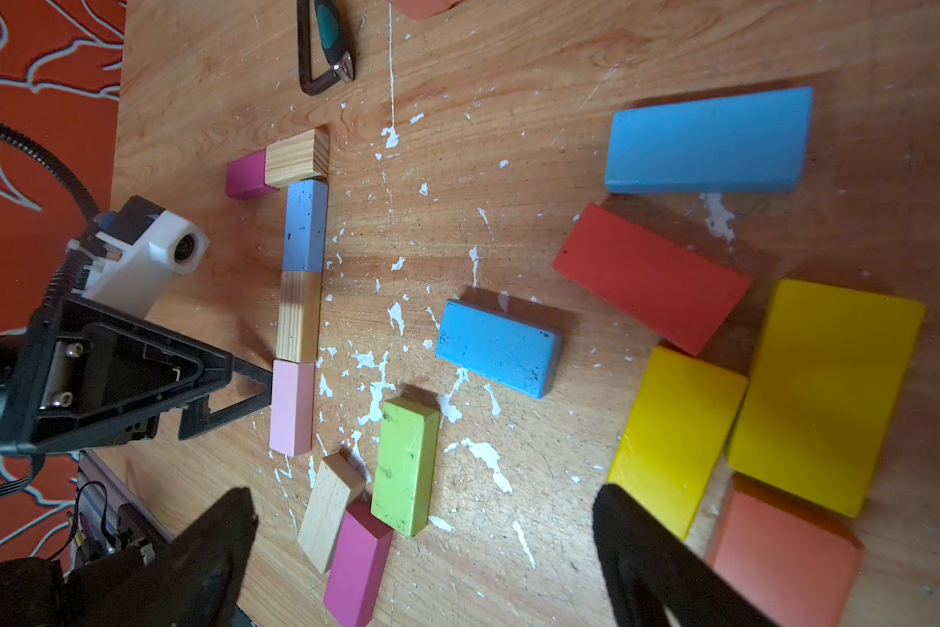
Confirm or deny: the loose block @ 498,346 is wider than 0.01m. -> yes
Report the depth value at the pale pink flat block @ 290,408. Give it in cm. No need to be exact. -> 26cm
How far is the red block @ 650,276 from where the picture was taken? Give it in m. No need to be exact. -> 0.14m
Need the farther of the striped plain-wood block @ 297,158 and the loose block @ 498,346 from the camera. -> the striped plain-wood block
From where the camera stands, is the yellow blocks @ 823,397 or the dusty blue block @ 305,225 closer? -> the yellow blocks
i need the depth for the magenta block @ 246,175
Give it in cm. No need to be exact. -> 31cm
